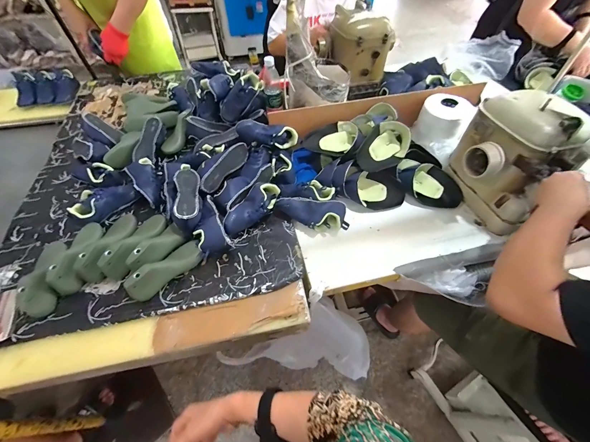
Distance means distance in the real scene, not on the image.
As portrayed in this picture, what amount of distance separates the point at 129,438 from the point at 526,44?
8.321ft

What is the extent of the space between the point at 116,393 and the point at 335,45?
1.787 meters

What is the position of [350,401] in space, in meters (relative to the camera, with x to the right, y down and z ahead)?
(0.072, 0.235, 0.333)

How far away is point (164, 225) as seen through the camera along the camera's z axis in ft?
2.357

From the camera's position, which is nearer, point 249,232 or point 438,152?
point 249,232

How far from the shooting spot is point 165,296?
616 millimetres

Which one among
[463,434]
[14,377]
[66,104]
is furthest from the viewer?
[66,104]

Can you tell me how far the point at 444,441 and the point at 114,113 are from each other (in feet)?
6.824

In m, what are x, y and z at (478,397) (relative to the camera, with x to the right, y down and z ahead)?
(0.710, 0.684, 0.988)

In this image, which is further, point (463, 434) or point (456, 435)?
point (456, 435)

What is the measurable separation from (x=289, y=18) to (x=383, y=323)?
4.400ft

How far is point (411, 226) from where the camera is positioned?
0.752 metres

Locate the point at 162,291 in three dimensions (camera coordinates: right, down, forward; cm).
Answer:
(-32.3, 17.1, 62.2)

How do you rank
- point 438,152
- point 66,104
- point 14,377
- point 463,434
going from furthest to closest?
point 66,104 → point 463,434 → point 438,152 → point 14,377

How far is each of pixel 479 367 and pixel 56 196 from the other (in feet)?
4.504

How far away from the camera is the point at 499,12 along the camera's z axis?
4.500 feet

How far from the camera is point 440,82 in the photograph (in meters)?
1.064

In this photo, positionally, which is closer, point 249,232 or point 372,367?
point 249,232

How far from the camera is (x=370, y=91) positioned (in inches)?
42.68

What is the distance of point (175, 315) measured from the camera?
1.959ft

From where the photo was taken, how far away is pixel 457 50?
142.3cm

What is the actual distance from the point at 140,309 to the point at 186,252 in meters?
0.166

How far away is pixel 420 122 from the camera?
91.9 cm
